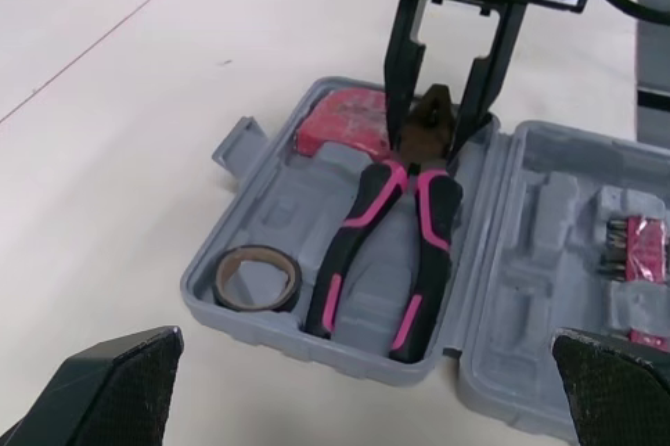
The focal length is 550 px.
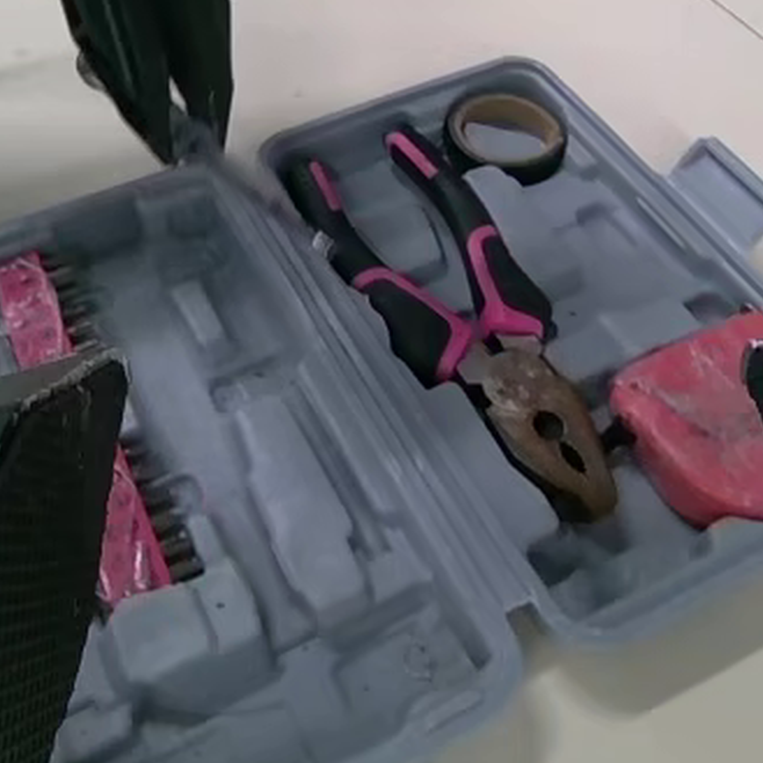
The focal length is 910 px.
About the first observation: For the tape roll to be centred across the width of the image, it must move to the right.
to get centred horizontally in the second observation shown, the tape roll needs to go left.
